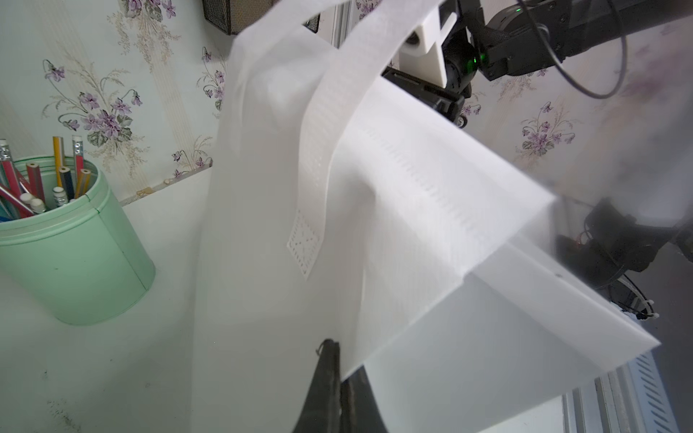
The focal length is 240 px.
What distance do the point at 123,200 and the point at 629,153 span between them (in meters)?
1.123

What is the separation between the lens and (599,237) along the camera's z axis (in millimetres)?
426

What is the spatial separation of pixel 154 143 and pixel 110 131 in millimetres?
69

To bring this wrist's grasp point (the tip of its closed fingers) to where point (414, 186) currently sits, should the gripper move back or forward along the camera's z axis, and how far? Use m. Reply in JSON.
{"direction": "back", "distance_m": 0.026}

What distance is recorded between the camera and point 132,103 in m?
0.422

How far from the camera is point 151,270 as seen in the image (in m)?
0.336

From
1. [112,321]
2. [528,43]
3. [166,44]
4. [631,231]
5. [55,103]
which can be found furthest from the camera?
[166,44]

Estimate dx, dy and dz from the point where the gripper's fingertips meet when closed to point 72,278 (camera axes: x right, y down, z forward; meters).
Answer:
(-0.272, 0.011, 0.150)

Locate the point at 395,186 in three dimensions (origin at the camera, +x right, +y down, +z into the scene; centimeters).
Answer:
(1.6, -0.8, 7.2)

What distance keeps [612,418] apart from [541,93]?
25.28 inches

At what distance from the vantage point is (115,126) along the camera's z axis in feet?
1.356

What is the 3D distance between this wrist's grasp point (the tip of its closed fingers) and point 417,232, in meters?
0.059

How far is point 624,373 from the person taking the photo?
34.8cm

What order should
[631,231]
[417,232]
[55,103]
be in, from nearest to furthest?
[417,232] → [55,103] → [631,231]

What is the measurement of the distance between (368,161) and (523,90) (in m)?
0.788

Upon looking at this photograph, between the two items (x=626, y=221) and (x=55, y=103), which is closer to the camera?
(x=55, y=103)

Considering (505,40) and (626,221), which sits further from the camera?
(626,221)

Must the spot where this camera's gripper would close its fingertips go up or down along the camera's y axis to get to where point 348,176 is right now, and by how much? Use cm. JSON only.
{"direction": "up", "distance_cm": 6.2}

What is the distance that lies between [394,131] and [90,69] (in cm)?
51.7

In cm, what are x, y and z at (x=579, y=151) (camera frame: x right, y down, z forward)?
(62.1, -15.2, 63.6)

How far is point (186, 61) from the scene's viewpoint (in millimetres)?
469

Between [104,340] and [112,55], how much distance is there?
390mm

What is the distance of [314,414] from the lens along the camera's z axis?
0.198 feet

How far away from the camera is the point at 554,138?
65.1cm

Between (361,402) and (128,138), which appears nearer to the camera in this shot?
(361,402)

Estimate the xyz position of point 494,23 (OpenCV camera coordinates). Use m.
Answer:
(0.171, -0.199, 0.273)

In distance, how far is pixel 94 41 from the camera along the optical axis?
357mm
